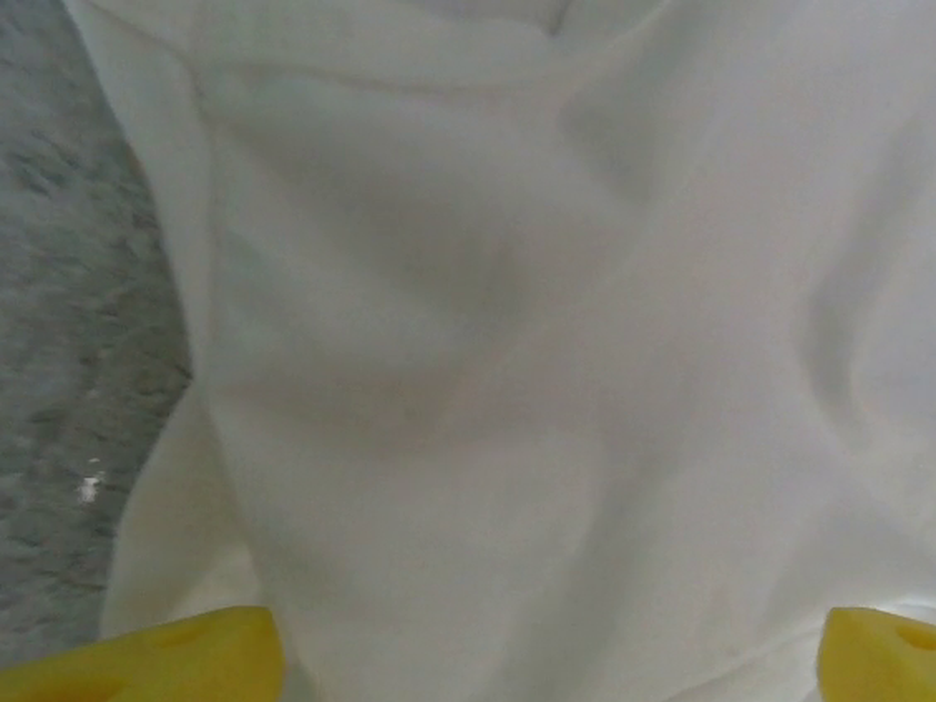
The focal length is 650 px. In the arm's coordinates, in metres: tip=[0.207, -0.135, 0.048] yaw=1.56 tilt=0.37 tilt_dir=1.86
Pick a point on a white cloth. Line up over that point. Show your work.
White cloth: at (624, 327)
Spot straight below the gripper: (484, 526)
Error right in the picture ≈ 0.030 m
Error up in the picture ≈ 0.036 m
Picture right, in the arm's axes = (cos(yaw), sin(yaw)) = (cos(1.56), sin(1.56)) = (0.011, 1.000)
Picture up, in the arm's axes = (-sin(yaw), cos(yaw)) = (-1.000, 0.011)
Move = error right * picture right + error up * picture up = 0.030 * (0.011, 1.000) + 0.036 * (-1.000, 0.011) = (-0.036, 0.030) m
Goal = tip + move = (0.207, -0.135) + (-0.036, 0.030) = (0.171, -0.105) m
Length of the move = sqrt((-0.036)^2 + 0.030^2) = 0.047 m
Lined up before moving (within 0.02 m)? 0.047 >= 0.02, so no
